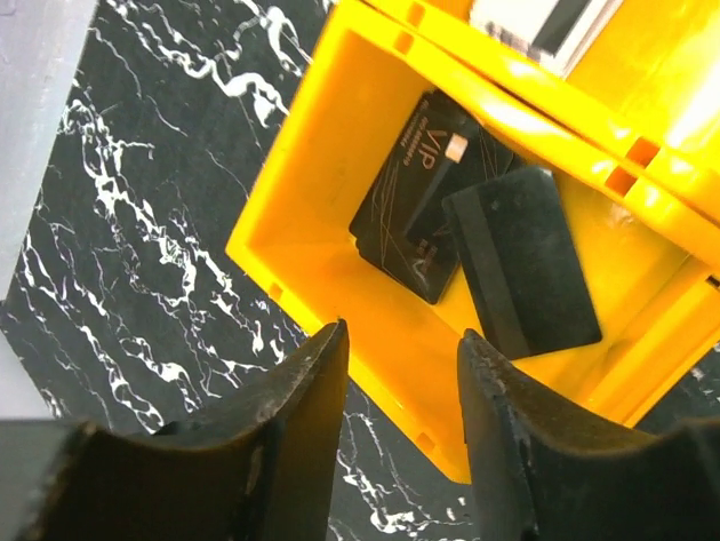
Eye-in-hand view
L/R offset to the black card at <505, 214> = 1.9 in right.
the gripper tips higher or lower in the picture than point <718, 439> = Higher.
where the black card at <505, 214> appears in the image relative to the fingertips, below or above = Above.
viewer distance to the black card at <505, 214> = 9.1 in.
